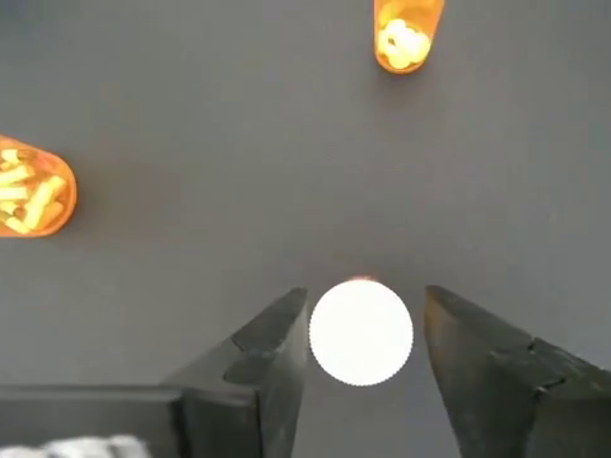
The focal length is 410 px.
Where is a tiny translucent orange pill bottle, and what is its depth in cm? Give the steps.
Location: (360, 332)
Opposite edges: (323, 295), (398, 370)
Apparent size = √((398 - 323)² + (370 - 295)²) = 106 px
Physical size ≈ 2.9 cm
Depth = focal length × physical size / apparent size = 410 × 2.9 / 106 = 11.2 cm
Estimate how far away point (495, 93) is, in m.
0.166
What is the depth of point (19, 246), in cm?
18.6
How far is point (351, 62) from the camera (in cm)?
17.3
